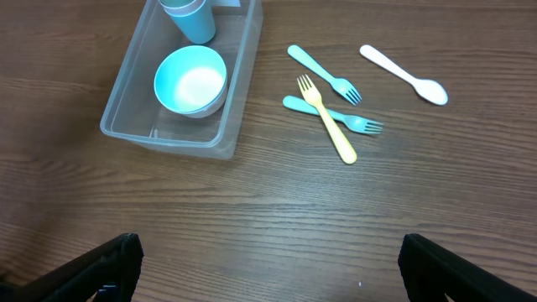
- From the wrist camera view, how far is the white spoon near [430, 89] from the fingertips? Measure in cm. Just the number.
= 42.2
- distance from fingertips to the yellow fork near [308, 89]? Measure in cm. Just the number.
= 37.8
- How far is the teal utensil near [361, 125] laterally from where the fingertips are? Measure in cm. Just the number. Positive means left.
= -14.3
